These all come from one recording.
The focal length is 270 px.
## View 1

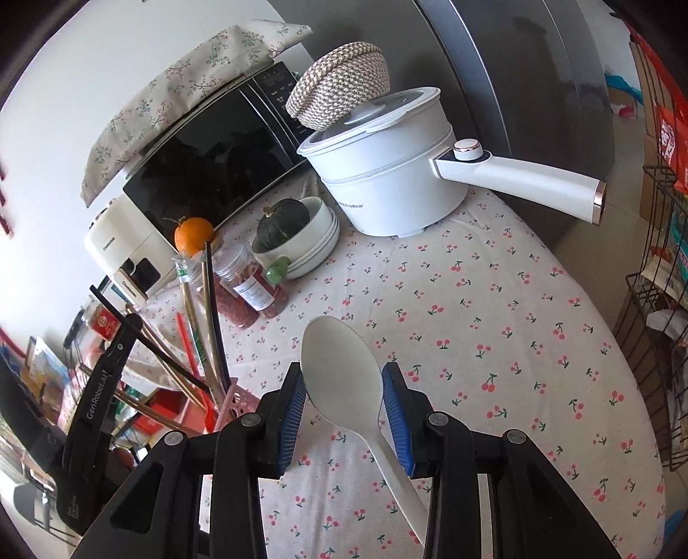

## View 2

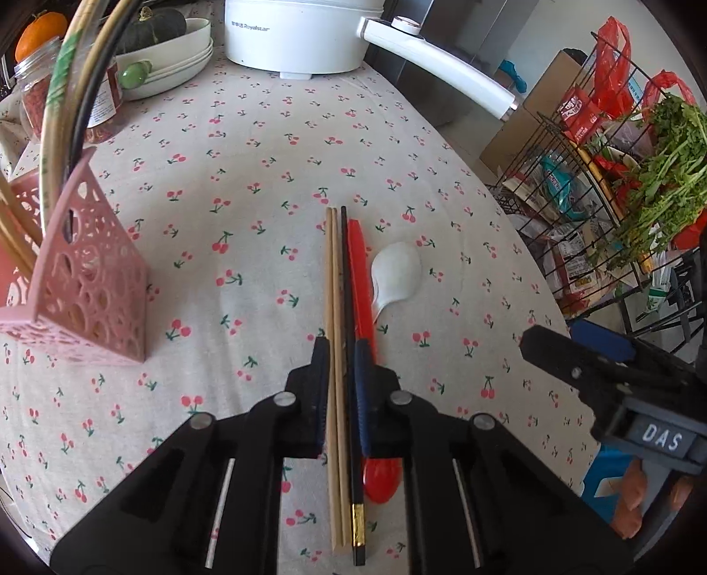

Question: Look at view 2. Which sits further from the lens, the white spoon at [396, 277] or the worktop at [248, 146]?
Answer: The worktop.

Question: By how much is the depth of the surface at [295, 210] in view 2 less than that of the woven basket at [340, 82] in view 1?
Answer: 0.052 m.

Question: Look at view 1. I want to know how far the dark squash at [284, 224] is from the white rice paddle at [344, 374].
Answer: 0.345 m.

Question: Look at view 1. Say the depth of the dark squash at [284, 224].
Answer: 0.409 m.

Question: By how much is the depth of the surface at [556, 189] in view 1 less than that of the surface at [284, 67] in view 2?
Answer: 0.096 m.

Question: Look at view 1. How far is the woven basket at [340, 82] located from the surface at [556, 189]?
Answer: 0.277 m.

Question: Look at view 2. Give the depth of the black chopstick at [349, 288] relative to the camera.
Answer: 0.171 m.

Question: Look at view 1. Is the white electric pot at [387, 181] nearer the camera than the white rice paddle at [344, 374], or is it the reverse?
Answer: The white rice paddle.

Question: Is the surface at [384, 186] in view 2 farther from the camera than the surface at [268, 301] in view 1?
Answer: No.

